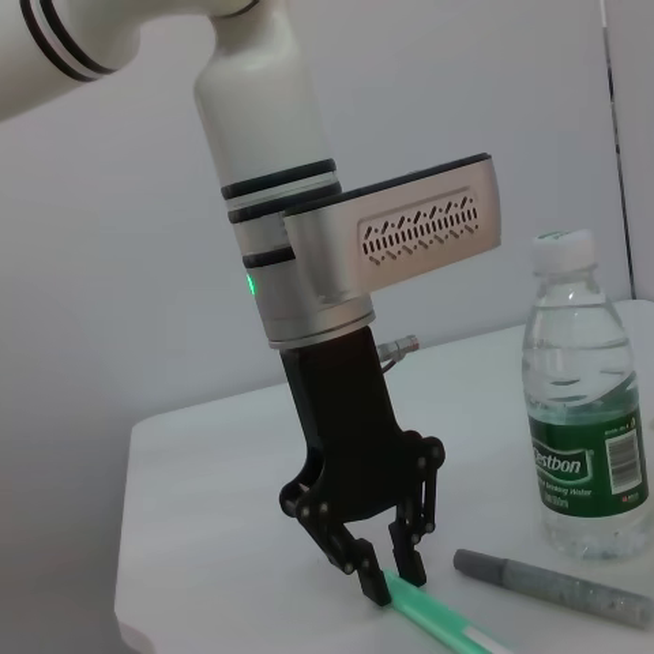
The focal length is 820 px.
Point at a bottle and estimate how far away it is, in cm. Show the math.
Location: (582, 409)
Edge pixels: (561, 234), (602, 557)
Span in pixels = √((602 - 561)² + (557 - 234)²) = 326 px
Real span ≈ 17.9 cm
Distance from the camera = focal length × real span / span in pixels = 820 × 17.9 / 326 = 45.0 cm
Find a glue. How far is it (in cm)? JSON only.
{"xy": [552, 586], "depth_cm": 42.1}
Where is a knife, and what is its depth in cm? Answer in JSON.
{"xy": [451, 624], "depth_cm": 40.4}
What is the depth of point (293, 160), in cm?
38.6
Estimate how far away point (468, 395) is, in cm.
76.1
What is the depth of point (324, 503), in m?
0.410
